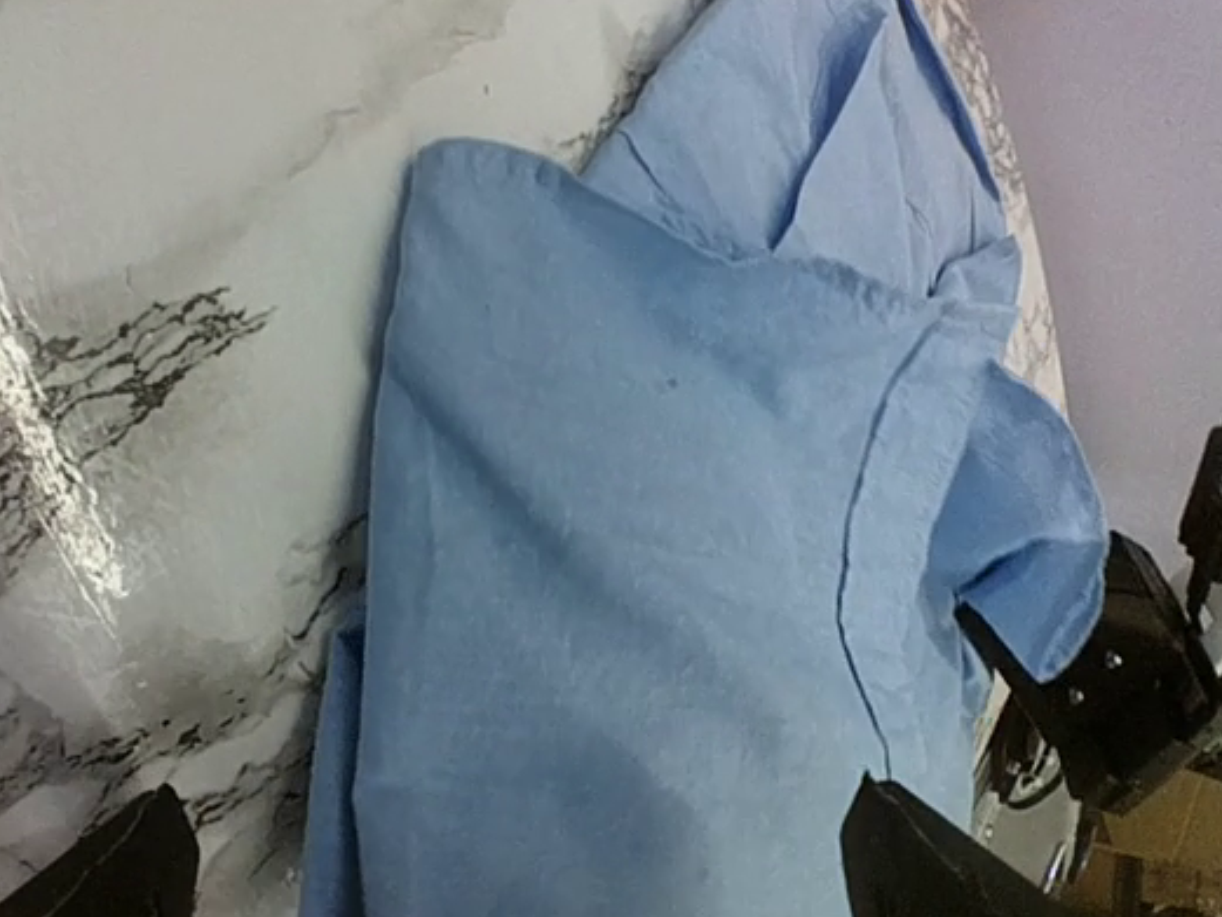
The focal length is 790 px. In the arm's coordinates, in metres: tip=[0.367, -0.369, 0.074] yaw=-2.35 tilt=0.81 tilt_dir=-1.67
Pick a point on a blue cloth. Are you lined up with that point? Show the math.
Blue cloth: at (568, 704)
Spot straight below the gripper: (322, 730)
Error right in the image ~ 0.036 m
Error up in the image ~ 0.005 m
Image right, in the arm's axes = (cos(yaw), sin(yaw)) = (cos(-2.35), sin(-2.35)) = (-0.703, -0.711)
Image up, in the arm's axes = (-sin(yaw), cos(yaw)) = (0.711, -0.703)
Move = error right * image right + error up * image up = 0.036 * (-0.703, -0.711) + 0.005 * (0.711, -0.703) = (-0.022, -0.029) m
New position = tip + move = (0.367, -0.369) + (-0.022, -0.029) = (0.345, -0.398) m
Length of the move = sqrt((-0.022)**2 + (-0.029)**2) = 0.036 m
Lined up (within 0.02 m)? 0.036 >= 0.02, so no
